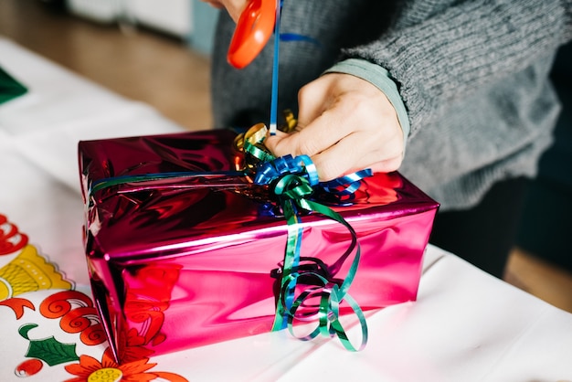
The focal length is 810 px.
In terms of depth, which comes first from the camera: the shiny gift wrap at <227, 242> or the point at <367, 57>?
The shiny gift wrap at <227, 242>, by the look of it.
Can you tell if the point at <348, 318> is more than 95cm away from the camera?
no
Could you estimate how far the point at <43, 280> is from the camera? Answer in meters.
0.661m or so.
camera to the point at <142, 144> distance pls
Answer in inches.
Close to 26.2in.
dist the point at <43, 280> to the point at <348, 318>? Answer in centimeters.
Around 25.0cm.
